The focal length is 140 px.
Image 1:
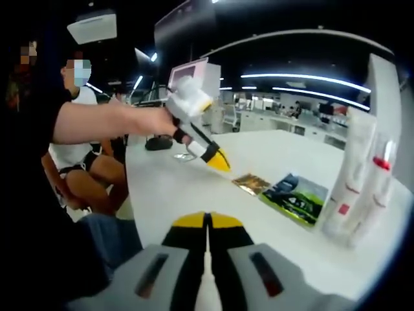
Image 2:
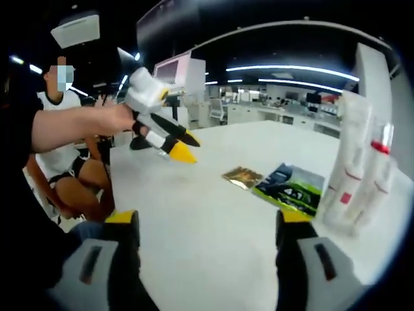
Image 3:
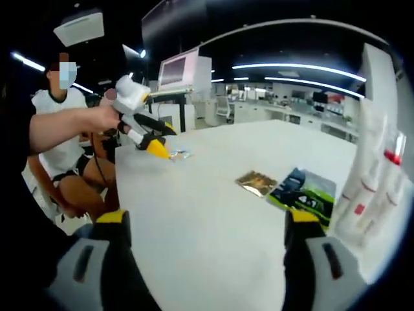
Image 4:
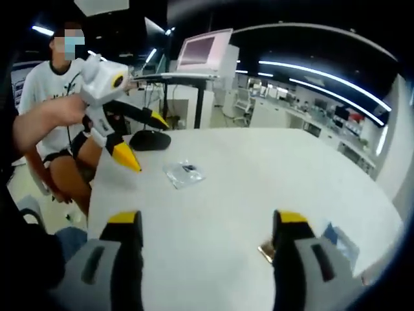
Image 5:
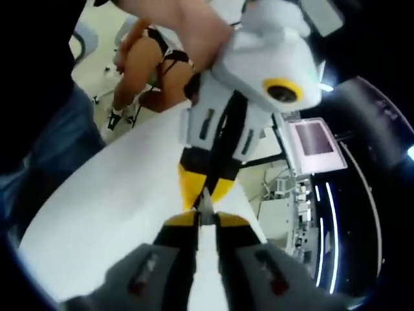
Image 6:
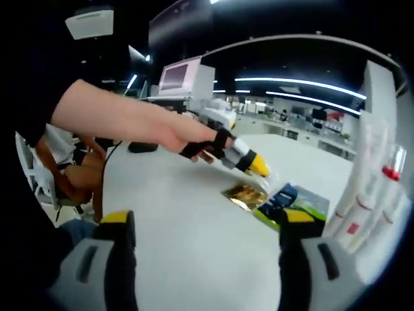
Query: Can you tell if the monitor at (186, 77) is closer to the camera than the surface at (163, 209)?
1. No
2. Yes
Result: 1.
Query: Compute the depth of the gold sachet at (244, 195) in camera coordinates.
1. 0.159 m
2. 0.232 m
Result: 2.
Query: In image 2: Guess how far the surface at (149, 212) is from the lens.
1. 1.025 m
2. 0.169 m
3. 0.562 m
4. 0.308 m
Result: 2.
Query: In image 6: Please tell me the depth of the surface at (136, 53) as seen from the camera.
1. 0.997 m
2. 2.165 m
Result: 1.
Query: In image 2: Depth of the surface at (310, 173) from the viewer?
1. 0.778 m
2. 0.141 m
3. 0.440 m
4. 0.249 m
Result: 4.
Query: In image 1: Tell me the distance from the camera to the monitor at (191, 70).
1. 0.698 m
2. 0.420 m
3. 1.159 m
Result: 1.
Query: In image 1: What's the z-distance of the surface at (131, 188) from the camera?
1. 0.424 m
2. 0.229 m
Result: 2.
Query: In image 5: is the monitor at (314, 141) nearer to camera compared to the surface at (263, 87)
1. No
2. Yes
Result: 1.
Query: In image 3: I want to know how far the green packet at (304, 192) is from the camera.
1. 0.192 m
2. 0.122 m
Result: 1.
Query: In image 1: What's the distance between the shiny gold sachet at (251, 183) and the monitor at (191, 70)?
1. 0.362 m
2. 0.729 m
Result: 2.
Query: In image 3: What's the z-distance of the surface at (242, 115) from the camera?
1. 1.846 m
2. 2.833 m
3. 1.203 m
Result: 2.
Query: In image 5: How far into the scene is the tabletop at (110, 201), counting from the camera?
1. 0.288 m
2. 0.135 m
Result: 2.
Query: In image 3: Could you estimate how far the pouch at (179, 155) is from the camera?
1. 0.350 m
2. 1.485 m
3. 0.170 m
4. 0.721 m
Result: 1.
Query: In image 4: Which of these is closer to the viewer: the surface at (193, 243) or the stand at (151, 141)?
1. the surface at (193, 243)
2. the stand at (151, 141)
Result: 1.
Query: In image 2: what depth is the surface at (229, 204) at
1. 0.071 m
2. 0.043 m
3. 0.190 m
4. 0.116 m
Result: 3.
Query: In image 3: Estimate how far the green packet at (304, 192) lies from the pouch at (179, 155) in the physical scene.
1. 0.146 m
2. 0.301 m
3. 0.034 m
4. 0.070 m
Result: 2.
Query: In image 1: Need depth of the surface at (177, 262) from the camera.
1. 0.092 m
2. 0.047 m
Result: 2.
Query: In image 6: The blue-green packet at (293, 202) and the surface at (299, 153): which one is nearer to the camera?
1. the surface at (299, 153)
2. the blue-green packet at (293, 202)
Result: 2.
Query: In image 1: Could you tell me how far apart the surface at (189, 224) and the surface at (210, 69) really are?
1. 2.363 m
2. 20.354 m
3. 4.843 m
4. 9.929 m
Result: 3.
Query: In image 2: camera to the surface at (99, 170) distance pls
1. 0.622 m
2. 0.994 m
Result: 1.
